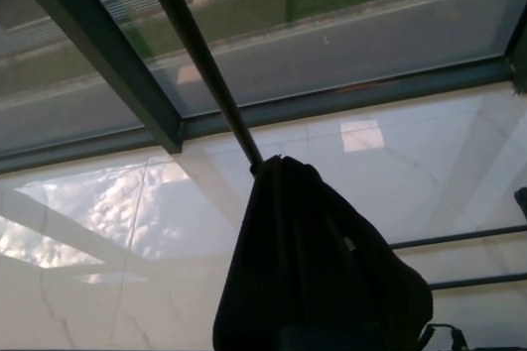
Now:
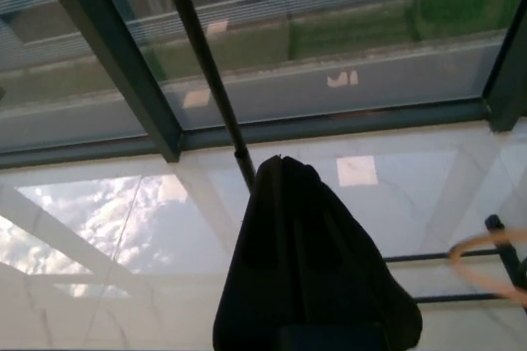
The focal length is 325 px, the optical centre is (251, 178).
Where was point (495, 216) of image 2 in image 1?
[526, 189]
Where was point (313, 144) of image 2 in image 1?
[319, 122]
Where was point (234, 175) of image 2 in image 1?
[240, 159]
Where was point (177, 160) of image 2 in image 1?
[179, 150]
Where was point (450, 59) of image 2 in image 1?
[469, 17]
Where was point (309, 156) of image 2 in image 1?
[316, 135]
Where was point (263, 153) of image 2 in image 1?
[268, 136]
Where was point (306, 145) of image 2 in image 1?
[312, 124]
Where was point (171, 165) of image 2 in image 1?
[173, 156]
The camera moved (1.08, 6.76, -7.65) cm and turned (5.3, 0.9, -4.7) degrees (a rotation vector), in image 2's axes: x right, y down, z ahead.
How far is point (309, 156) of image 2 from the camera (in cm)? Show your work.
Same point in image 1: (316, 135)
Lens distortion: small
Without the rotation = (316, 135) rotated by (-5.3, -0.9, 4.7) degrees = (312, 171)
Disparity in y = 171 - 156 = 15 px
Pixels from centre = 171 - 178 = -7 px
Depth = (focal length * move down - pixels from centre * move ahead) / disparity = (325 * 6.76 - (-7) * (-7.65)) / 15 = (2197 - 53.55) / 15 = 2143.45 / 15 = 142.9 cm
